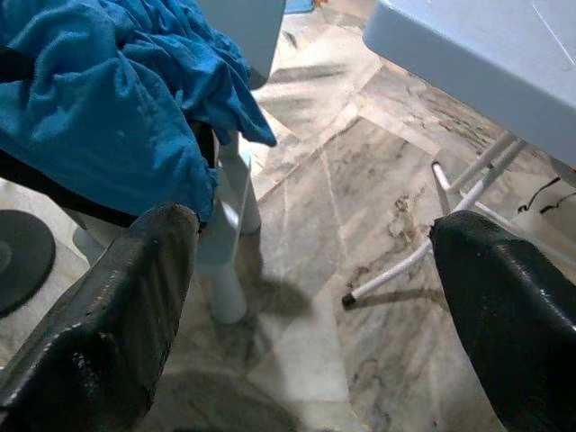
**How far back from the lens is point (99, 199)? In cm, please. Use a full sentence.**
Point (99, 199) lies at roughly 35.9 centimetres from the camera.

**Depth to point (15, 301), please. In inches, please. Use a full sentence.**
In this image, the depth of point (15, 301) is roughly 31.8 inches.

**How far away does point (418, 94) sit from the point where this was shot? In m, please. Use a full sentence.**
The estimated depth of point (418, 94) from the camera is 1.320 metres.

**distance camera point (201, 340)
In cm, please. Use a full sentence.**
The z-distance from the camera to point (201, 340) is 83.5 centimetres.

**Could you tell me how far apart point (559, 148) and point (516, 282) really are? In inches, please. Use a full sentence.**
Measured point to point, point (559, 148) and point (516, 282) are 11.2 inches apart.

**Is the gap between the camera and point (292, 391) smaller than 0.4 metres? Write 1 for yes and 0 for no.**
0

